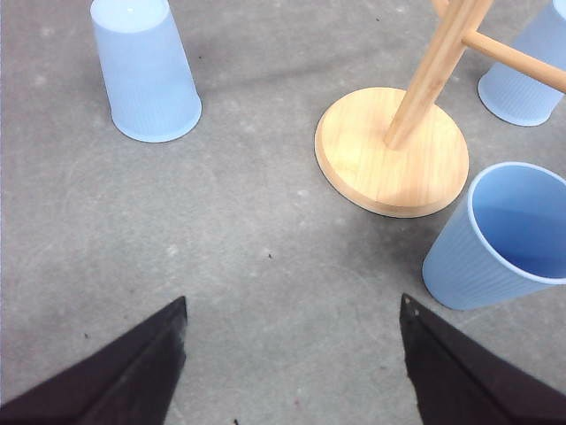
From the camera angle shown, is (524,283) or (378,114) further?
(378,114)

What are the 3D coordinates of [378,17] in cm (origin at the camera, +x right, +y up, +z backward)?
(10.6, 24.4, -50.7)

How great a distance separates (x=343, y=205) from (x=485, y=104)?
0.715 ft

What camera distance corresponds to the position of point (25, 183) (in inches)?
13.64

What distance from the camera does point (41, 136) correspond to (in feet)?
1.219

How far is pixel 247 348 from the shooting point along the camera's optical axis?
29.9cm

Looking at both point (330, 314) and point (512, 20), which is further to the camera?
point (512, 20)

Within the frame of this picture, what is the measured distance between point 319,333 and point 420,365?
20.9cm

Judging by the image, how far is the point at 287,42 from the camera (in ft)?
1.536

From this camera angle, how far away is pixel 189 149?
1.253ft

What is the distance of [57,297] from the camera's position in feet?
0.997

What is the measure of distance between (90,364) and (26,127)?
371mm

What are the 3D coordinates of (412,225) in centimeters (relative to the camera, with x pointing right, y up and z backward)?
(10.7, -1.2, -36.5)

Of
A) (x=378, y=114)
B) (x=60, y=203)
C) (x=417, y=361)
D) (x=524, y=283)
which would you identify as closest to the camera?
(x=417, y=361)

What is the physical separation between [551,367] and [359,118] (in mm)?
270

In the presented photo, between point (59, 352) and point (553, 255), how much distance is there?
1.153 feet

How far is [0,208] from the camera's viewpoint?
0.334 meters

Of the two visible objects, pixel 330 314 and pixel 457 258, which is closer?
pixel 457 258

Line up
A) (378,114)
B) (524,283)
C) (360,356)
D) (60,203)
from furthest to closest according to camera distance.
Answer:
(378,114)
(60,203)
(360,356)
(524,283)

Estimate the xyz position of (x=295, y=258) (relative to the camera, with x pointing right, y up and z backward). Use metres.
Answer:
(0.001, -0.039, -0.338)

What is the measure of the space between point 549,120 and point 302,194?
0.301m

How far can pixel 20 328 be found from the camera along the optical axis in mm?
290

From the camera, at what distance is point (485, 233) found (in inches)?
12.87
